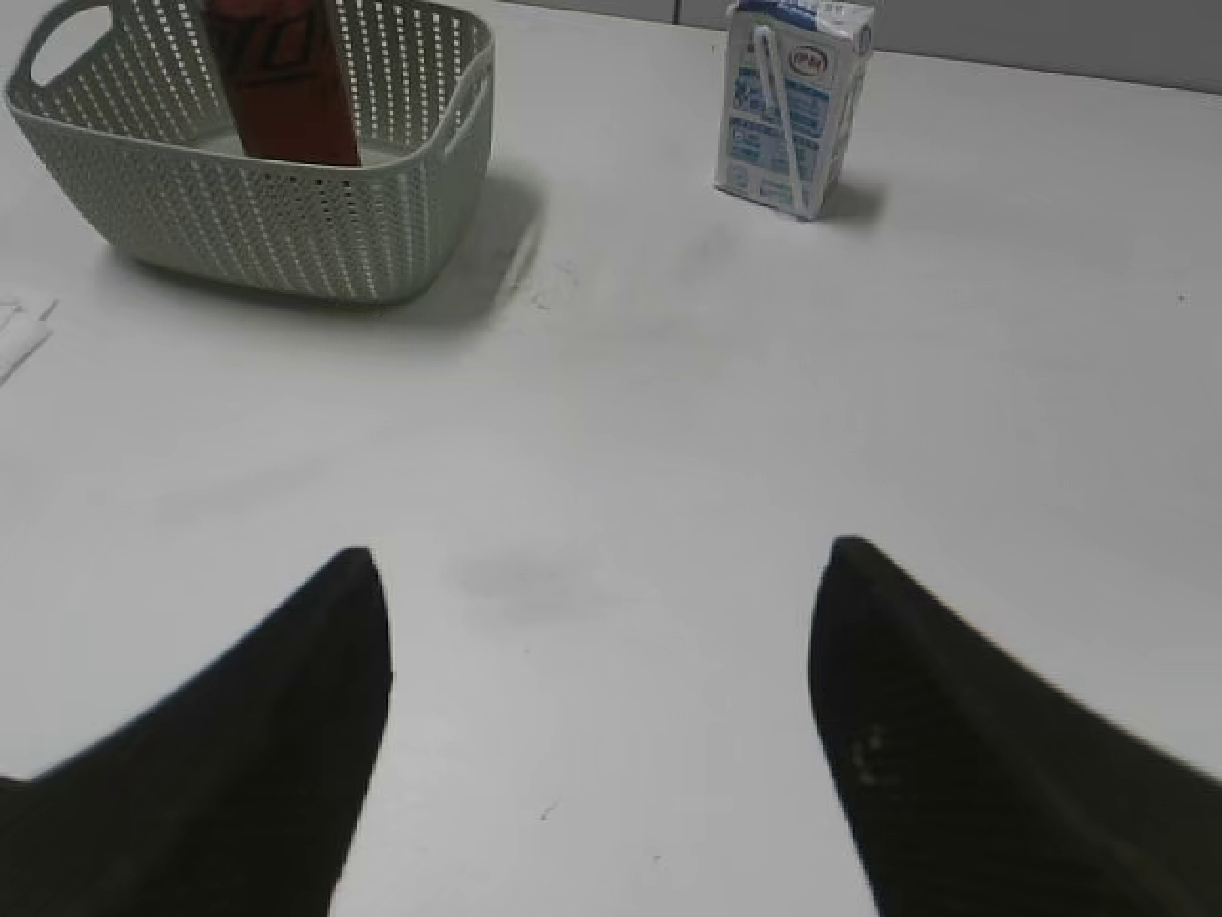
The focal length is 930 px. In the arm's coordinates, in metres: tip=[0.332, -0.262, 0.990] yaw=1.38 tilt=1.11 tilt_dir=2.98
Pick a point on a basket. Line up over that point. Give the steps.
Basket: pixel (289, 218)
Where the gripper would land: below the image
Gap right in the image ≈ -0.135 m
Gap up in the image ≈ 0.263 m
Image right, in the arm's axes = (cos(yaw), sin(yaw)) = (cos(1.38), sin(1.38)) = (0.190, 0.982)
Image up, in the arm's axes = (-sin(yaw), cos(yaw)) = (-0.982, 0.190)
Move = gap right · image right + gap up · image up = -0.135 · (0.190, 0.982) + 0.263 · (-0.982, 0.190) = (-0.284, -0.083) m
New position = tip + move = (0.332, -0.262) + (-0.284, -0.083) = (0.048, -0.345) m
Length of the move = √((-0.284)² + (-0.083)²) = 0.296 m
Lined up before the move (within 0.02 m)? 0.296 ≥ 0.02, so no
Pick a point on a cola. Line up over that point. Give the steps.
Cola: pixel (283, 86)
Where the gripper would land: below the image
Gap right in the image ≈ -0.142 m
Gap up in the image ≈ 0.323 m
Image right, in the arm's axes = (cos(yaw), sin(yaw)) = (cos(1.38), sin(1.38)) = (0.190, 0.982)
Image up, in the arm's axes = (-sin(yaw), cos(yaw)) = (-0.982, 0.190)
Move = gap right · image right + gap up · image up = -0.142 · (0.190, 0.982) + 0.323 · (-0.982, 0.190) = (-0.344, -0.078) m
New position = tip + move = (0.332, -0.262) + (-0.344, -0.078) = (-0.012, -0.340) m
Length of the move = √((-0.344)² + (-0.078)²) = 0.353 m
Lined up before the move (within 0.02 m)? 0.353 ≥ 0.02, so no
